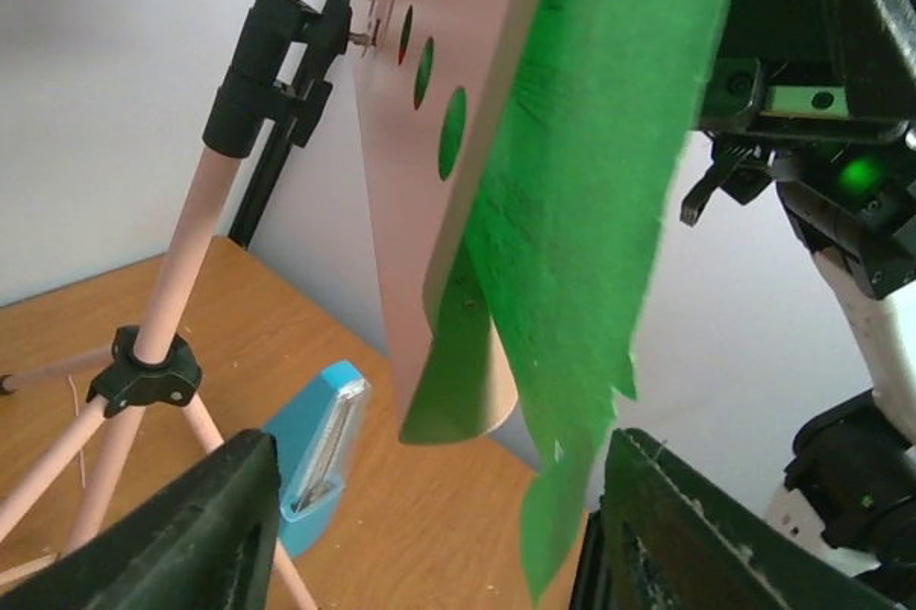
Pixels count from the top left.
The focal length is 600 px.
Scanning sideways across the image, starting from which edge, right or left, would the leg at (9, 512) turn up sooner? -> Left
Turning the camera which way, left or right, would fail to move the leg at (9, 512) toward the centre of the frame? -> Right
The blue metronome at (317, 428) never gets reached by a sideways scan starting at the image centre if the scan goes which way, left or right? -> Right
